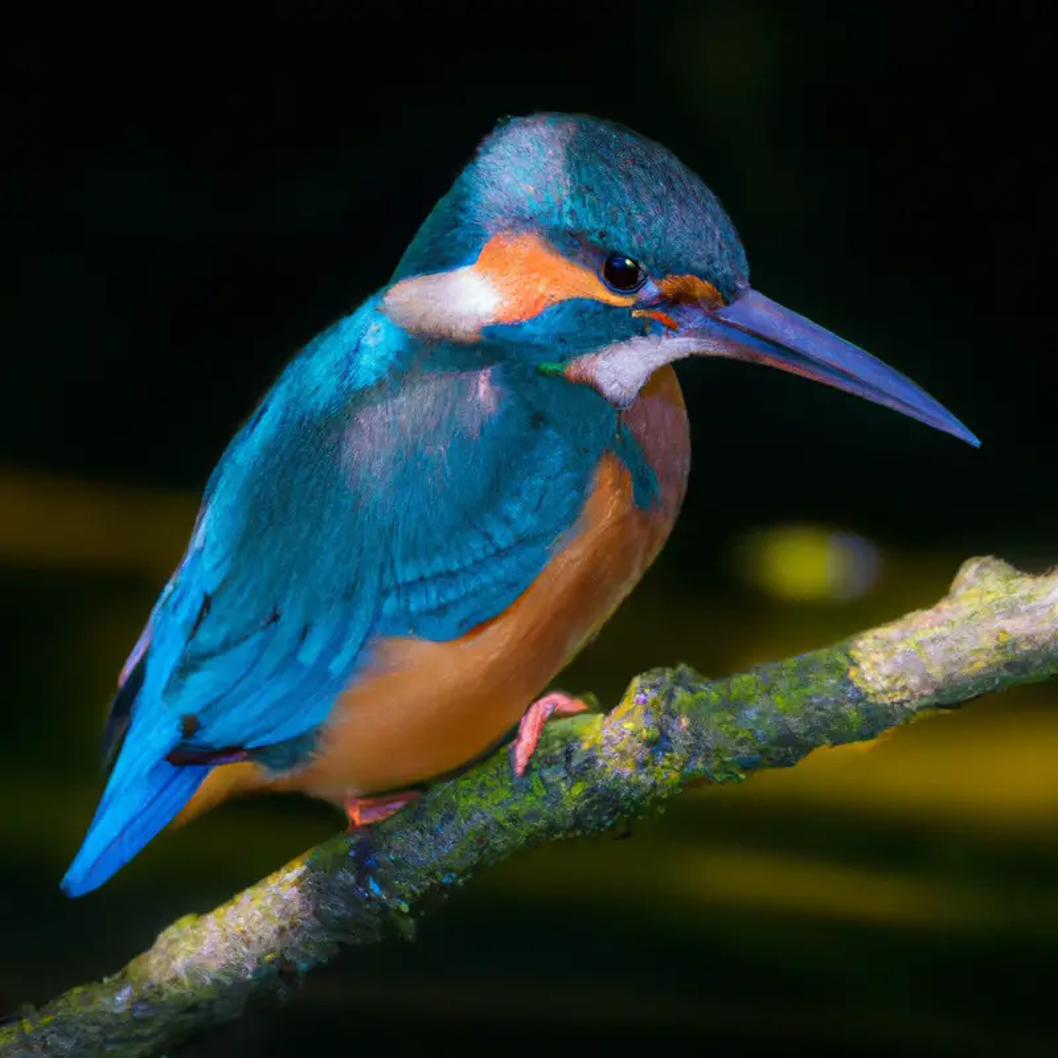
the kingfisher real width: 5.4 cm
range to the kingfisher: 25.3 cm
